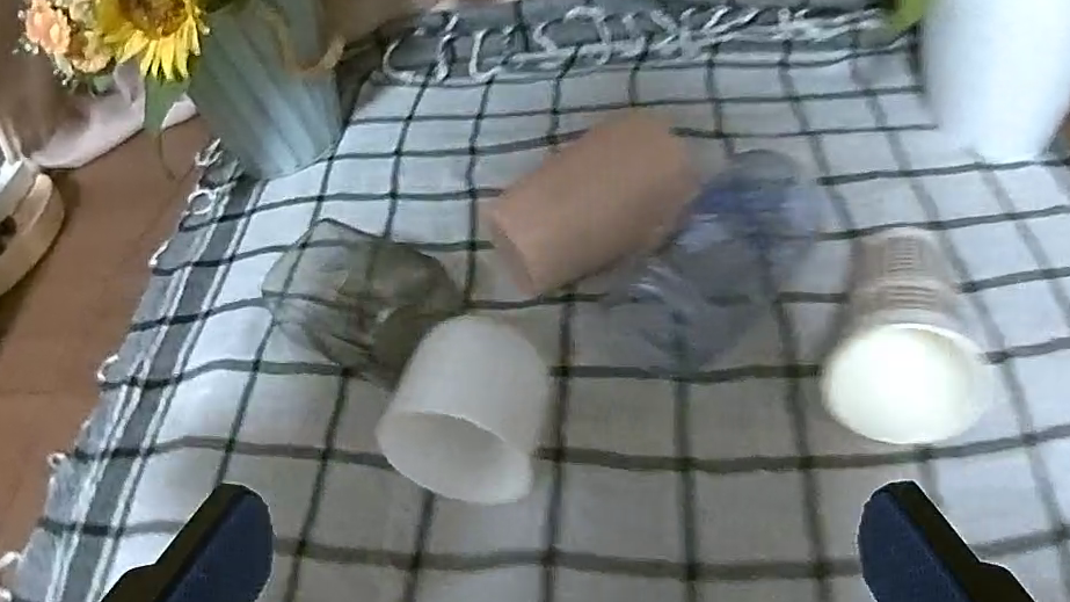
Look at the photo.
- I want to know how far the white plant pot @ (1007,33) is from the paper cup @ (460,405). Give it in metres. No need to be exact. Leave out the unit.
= 0.39
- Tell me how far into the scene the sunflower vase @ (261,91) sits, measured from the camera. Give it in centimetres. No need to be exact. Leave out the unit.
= 48
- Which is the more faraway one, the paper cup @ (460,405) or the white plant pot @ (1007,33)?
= white plant pot
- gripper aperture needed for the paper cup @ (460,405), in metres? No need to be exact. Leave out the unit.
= 0.06
